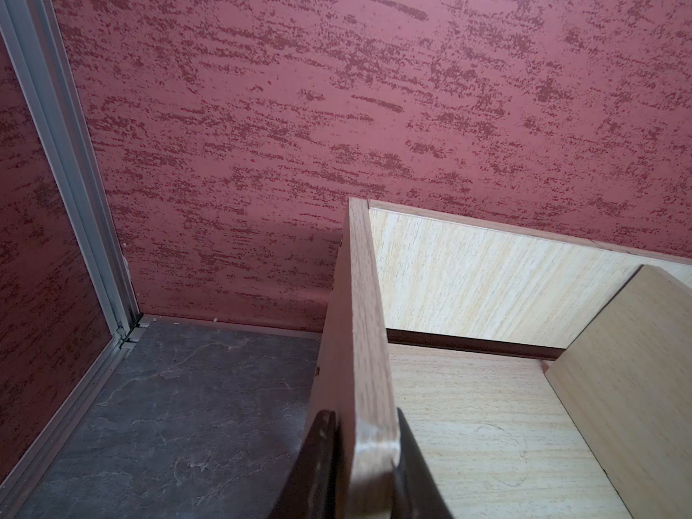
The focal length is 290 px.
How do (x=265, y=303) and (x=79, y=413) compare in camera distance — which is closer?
(x=79, y=413)

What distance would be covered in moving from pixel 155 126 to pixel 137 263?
0.726ft

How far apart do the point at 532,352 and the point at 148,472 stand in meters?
0.440

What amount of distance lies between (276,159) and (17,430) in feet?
1.447

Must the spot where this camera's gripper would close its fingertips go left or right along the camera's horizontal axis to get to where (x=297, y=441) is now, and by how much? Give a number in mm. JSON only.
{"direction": "left", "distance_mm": 69}

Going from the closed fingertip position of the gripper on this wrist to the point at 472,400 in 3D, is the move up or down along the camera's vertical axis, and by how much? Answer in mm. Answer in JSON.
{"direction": "down", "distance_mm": 45}

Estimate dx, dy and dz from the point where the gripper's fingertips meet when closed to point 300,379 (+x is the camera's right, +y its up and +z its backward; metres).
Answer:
(-0.077, -0.130, -0.378)

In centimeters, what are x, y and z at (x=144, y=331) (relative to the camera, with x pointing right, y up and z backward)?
(-34.0, -11.4, -51.0)

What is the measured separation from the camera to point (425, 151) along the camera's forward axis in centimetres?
38.5

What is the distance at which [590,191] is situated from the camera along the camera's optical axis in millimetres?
419

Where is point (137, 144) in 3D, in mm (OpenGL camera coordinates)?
(-265, 137, -384)

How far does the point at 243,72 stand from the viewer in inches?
13.28

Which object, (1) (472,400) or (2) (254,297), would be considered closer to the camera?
(1) (472,400)

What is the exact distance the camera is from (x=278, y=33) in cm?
31.7

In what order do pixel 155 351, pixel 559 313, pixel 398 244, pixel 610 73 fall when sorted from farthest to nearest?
pixel 155 351 > pixel 610 73 > pixel 559 313 > pixel 398 244

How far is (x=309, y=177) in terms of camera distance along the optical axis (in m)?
0.406

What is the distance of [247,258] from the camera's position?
1.584 ft

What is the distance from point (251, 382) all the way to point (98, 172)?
34.4 cm

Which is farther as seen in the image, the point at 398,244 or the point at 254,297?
the point at 254,297

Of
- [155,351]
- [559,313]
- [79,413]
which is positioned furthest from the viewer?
[155,351]

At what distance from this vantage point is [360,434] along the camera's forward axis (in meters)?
0.069

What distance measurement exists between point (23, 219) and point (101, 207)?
80 millimetres

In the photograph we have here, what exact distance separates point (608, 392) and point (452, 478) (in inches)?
4.83

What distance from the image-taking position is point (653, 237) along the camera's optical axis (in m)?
0.467

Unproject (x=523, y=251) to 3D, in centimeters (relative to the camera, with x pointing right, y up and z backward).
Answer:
(10.9, 0.5, -17.4)

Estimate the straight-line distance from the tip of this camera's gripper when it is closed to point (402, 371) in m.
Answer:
0.130

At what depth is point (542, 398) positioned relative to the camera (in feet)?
0.715
